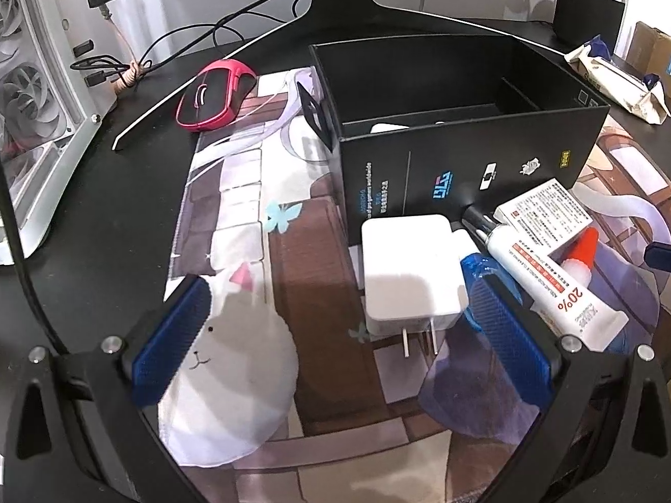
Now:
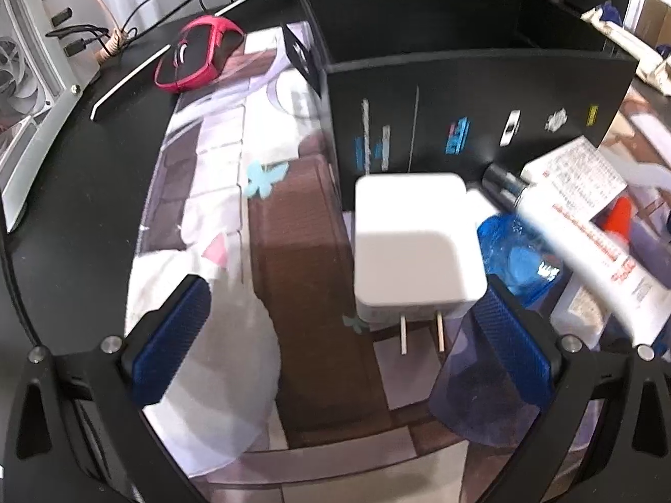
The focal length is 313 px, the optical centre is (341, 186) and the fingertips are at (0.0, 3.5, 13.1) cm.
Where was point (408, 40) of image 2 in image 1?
[407, 94]
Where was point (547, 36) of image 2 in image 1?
[532, 86]
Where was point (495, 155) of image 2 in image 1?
[475, 198]
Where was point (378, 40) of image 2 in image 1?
[380, 93]
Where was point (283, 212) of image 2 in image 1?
[299, 245]
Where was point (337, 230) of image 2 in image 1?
[344, 261]
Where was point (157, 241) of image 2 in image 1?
[188, 267]
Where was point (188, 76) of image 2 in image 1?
[209, 118]
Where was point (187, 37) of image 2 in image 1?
[205, 80]
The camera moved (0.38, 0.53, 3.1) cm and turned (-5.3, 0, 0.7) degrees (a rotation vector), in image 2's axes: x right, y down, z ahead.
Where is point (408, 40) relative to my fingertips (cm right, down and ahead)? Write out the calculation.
In image 1: (407, 94)
Lens distortion: too large to triangulate
Estimated depth ≈ 20.3 cm
Right of the camera ≈ 4.7 cm
Down from the camera ≈ -10.4 cm
Offset = (right, down, depth) − fingertips = (4.7, -10.4, 20.3) − (0.0, 3.5, 13.1) = (4.7, -13.9, 7.2) cm
Is that point where the fingertips would close? no
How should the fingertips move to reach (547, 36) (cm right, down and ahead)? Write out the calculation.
In image 1: (532, 86)
Lens distortion: too large to triangulate
Estimated depth ≈ 17.2 cm
Right of the camera ≈ 15.0 cm
Down from the camera ≈ -10.9 cm
Offset = (right, down, depth) − fingertips = (15.0, -10.9, 17.2) − (0.0, 3.5, 13.1) = (15.0, -14.4, 4.1) cm
Is that point where the fingertips would close? no
